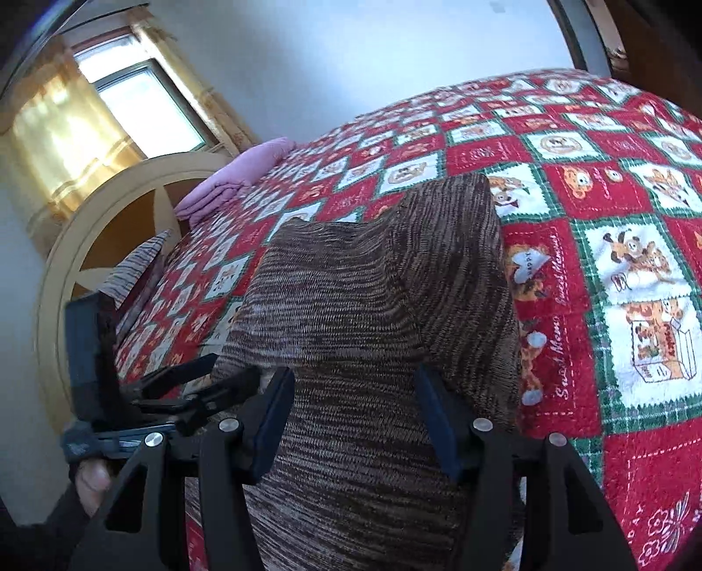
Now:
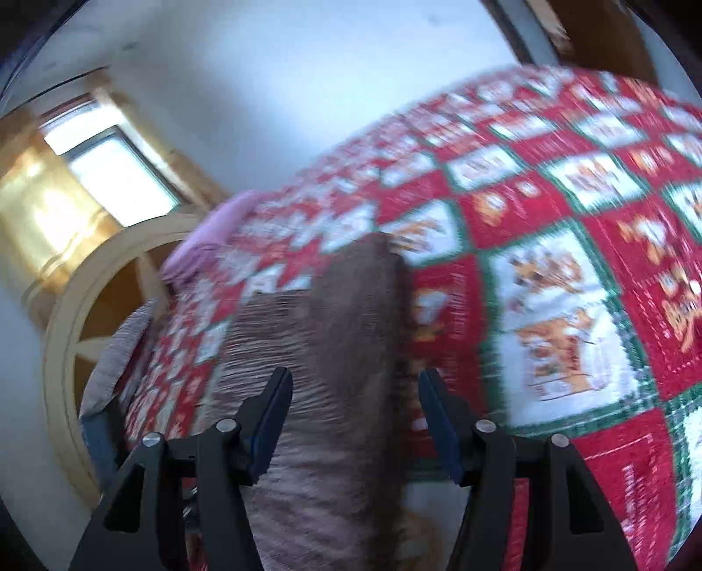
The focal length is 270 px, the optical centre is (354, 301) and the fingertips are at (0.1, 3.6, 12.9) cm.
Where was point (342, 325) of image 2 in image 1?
[434, 263]
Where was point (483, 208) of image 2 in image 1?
[569, 181]
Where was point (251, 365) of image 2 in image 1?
[292, 301]
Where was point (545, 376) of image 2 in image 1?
[648, 357]
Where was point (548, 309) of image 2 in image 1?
[645, 291]
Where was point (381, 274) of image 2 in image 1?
[484, 213]
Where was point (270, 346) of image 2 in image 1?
[321, 279]
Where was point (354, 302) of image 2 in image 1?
[449, 239]
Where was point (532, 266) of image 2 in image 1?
[624, 247]
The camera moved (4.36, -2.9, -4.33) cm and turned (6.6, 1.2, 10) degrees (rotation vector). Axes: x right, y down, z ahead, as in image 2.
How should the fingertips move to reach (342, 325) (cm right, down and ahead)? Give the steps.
Match in image 1: (434, 263)
Lens distortion: small
With the camera's turn undone = (434, 263) rotated by (-6.6, -1.2, -10) degrees = (422, 282)
Shift in x = 422 - 342 = 80 px
Pixels from centre = 422 - 354 = 68 px
Depth = (focal length × move right - pixels from centre × move ahead) / shift = (270 × 4.36 - 68 × (-4.33)) / 80 = (1177.2 - (-294.44)) / 80 = 1471.64 / 80 = 18.4 cm
Right of the camera = (x - centre x) × depth / focal length = (342 - 354) × 18.4 / 270 = -0.8 cm
Down from the camera = (y - centre y) × depth / focal length = (325 - 301) × 18.4 / 270 = 1.6 cm
From the fingertips = (right, down, depth) - fingertips = (-0.8, 1.6, 18.4) - (0.1, 3.6, 12.9) = (-0.9, -2.0, 5.5) cm
Is that point where the fingertips would close? no
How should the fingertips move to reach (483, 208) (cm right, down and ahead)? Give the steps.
Match in image 1: (569, 181)
Lens distortion: too large to triangulate
Depth ≈ 21.9 cm
Right of the camera ≈ 12.0 cm
Down from the camera ≈ -8.6 cm
From the fingertips = (right, down, depth) - fingertips = (12.0, -8.6, 21.9) - (0.1, 3.6, 12.9) = (11.9, -12.2, 9.0) cm
Is that point where the fingertips would close? no
